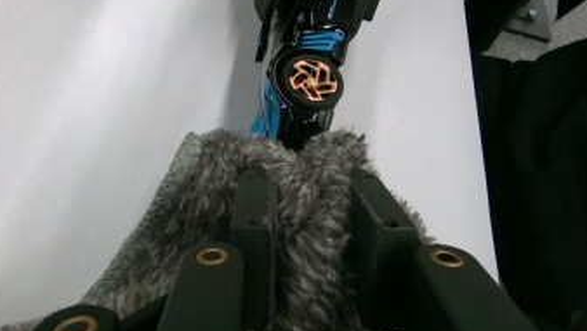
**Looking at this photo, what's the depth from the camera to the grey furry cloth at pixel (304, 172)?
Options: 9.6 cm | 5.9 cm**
9.6 cm

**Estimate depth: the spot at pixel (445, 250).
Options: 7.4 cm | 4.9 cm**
7.4 cm

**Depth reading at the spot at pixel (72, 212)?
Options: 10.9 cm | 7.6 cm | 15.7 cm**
15.7 cm

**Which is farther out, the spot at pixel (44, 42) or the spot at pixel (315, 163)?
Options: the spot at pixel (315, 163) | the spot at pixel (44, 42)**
the spot at pixel (44, 42)

